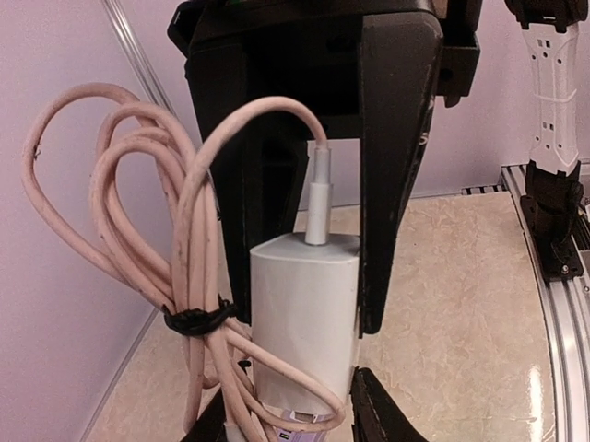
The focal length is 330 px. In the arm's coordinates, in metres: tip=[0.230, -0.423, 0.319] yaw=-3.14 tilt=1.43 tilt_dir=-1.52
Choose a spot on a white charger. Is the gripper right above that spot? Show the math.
White charger: at (304, 273)
Going straight down, the gripper lands at: (299, 382)
Error right in the image ≈ 0.017 m
Error up in the image ≈ 0.003 m
Image right, in the arm's axes = (cos(yaw), sin(yaw)) = (cos(-3.14), sin(-3.14)) = (-1.000, -0.002)
Image up, in the arm's axes = (-sin(yaw), cos(yaw)) = (0.002, -1.000)
Move = error right · image right + error up · image up = 0.017 · (-1.000, -0.002) + 0.003 · (0.002, -1.000) = (-0.017, -0.003) m
New position = tip + move = (0.230, -0.423) + (-0.017, -0.003) = (0.213, -0.426) m
Distance to move = √((-0.017)² + (-0.003)²) = 0.017 m
Lined up (within 0.02 m)? 0.017 < 0.02, so yes
